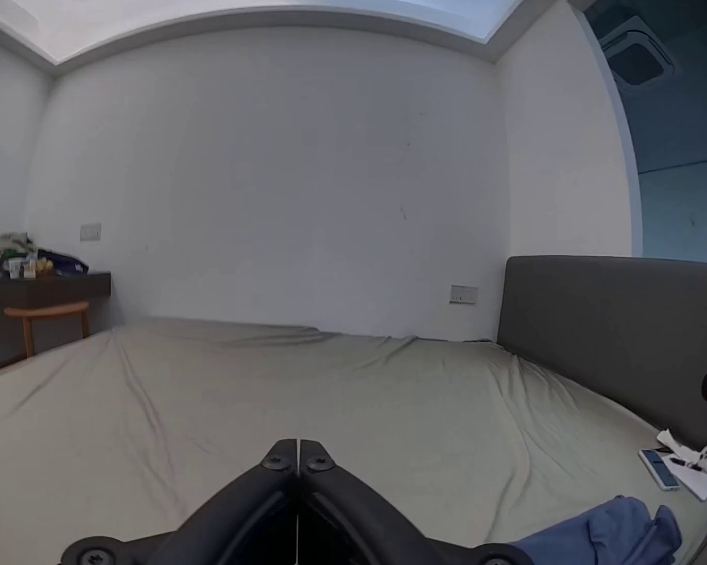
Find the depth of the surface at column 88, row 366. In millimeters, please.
~602 millimeters
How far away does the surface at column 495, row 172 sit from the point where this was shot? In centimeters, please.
~157.5 centimeters
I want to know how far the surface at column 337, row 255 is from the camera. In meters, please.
~1.472 meters
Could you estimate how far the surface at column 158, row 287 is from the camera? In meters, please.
~1.342 meters
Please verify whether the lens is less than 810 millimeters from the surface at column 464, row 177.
no
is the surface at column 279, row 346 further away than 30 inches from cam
yes
